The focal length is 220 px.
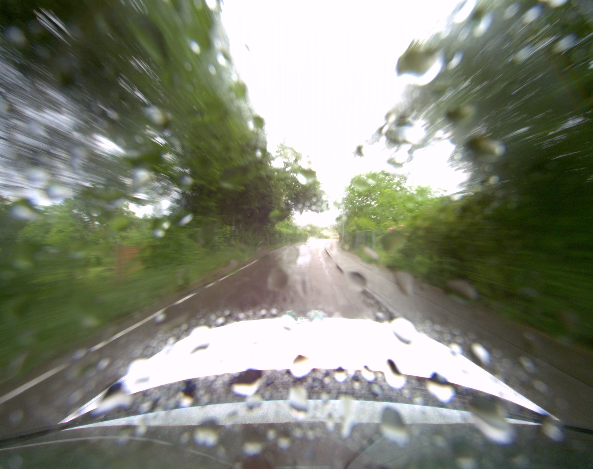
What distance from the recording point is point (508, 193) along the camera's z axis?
3.67m

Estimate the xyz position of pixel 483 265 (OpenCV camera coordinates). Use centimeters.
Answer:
(338, 60, 410)

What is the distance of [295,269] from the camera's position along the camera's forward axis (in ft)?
31.2

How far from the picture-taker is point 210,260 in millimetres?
7285

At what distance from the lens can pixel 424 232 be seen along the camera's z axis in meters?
6.24

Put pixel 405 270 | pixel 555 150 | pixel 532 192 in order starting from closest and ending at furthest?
pixel 555 150 → pixel 532 192 → pixel 405 270

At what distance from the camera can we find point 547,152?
129 inches

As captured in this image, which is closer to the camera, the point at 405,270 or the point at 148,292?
the point at 148,292

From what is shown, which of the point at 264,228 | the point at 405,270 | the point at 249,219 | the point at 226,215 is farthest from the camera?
the point at 264,228

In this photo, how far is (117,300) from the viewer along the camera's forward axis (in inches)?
156

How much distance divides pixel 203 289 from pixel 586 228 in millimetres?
7072

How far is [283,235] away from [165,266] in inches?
770

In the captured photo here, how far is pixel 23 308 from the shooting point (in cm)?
265

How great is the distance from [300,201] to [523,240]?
51.7 ft

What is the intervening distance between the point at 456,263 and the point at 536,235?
2016 mm

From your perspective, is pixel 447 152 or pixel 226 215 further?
pixel 226 215

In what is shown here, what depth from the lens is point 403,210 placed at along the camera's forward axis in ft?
69.0

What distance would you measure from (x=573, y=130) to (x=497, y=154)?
1137mm

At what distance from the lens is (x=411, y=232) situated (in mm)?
7636

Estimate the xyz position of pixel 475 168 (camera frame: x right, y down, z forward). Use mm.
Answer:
(3053, -1120, 3877)

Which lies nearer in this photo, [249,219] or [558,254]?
[558,254]

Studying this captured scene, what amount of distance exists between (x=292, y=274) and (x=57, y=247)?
621 centimetres

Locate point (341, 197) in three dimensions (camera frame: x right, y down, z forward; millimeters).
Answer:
(5116, -4351, 27692)
